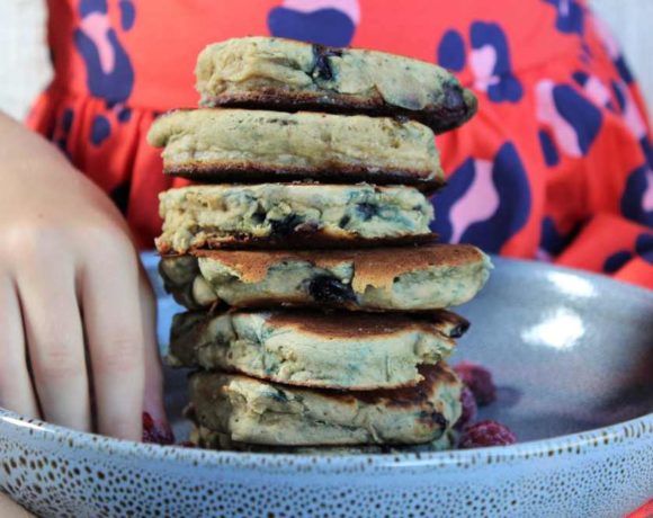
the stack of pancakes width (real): 8.3 cm
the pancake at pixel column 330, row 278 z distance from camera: 34.5 cm
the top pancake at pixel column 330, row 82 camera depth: 35.2 cm
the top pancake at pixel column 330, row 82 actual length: 7.2 cm
